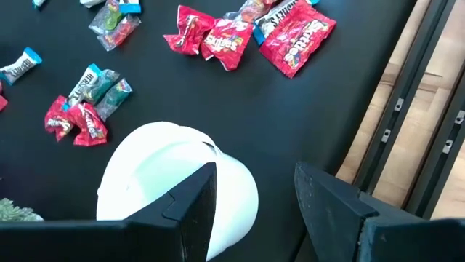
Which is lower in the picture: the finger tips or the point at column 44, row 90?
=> the finger tips
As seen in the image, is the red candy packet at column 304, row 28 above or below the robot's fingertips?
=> above
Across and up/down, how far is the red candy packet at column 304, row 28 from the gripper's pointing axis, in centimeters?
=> 7.2cm to the right; 7.2cm up
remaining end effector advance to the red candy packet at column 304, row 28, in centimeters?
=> 22.2cm
